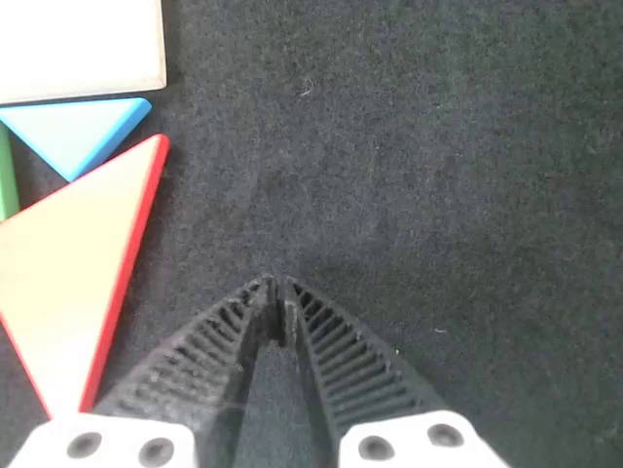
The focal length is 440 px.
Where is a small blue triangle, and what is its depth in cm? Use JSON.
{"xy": [73, 133], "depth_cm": 13.5}
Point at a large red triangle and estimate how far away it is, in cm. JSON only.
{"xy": [67, 264], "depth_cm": 13.4}
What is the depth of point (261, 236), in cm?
13.6
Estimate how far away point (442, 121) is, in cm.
13.6
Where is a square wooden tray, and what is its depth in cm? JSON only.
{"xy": [78, 49], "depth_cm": 14.1}
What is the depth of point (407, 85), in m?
0.137
